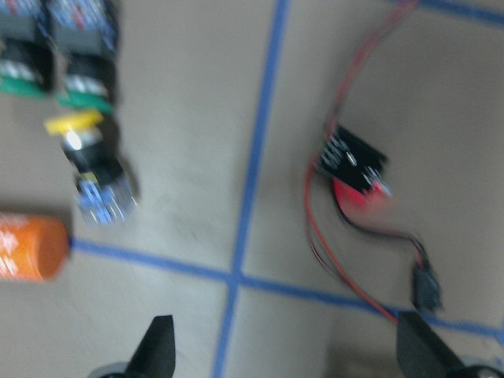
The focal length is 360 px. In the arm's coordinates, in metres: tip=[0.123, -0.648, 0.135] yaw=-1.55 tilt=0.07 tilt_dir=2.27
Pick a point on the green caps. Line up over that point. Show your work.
Green caps: at (79, 95)
Going straight down, the gripper lands at: (278, 231)
Offset right in the picture ≈ -0.155 m
Offset up in the picture ≈ 0.113 m
Picture right, in the arm's axes = (cos(yaw), sin(yaw)) = (cos(-1.55), sin(-1.55)) = (0.021, -1.000)
Picture up, in the arm's axes = (-sin(yaw), cos(yaw)) = (1.000, 0.021)
Move = offset right · picture right + offset up · picture up = -0.155 · (0.021, -1.000) + 0.113 · (1.000, 0.021) = (0.110, 0.157) m
New position = tip + move = (0.123, -0.648) + (0.110, 0.157) = (0.233, -0.491) m
Distance to move = √(0.110² + 0.157²) = 0.192 m
Lined up already (within 0.02 m)? 0.192 ≥ 0.02, so no
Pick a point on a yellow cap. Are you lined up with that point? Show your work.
Yellow cap: at (74, 124)
Going straight down, the gripper lands at: (278, 231)
Offset right in the picture ≈ -0.156 m
Offset up in the picture ≈ 0.090 m
Picture right, in the arm's axes = (cos(yaw), sin(yaw)) = (cos(-1.55), sin(-1.55)) = (0.021, -1.000)
Picture up, in the arm's axes = (-sin(yaw), cos(yaw)) = (1.000, 0.021)
Move = offset right · picture right + offset up · picture up = -0.156 · (0.021, -1.000) + 0.090 · (1.000, 0.021) = (0.087, 0.158) m
New position = tip + move = (0.123, -0.648) + (0.087, 0.158) = (0.210, -0.490) m
Distance to move = √(0.087² + 0.158²) = 0.180 m
Lined up (within 0.02 m)? 0.180 ≥ 0.02, so no
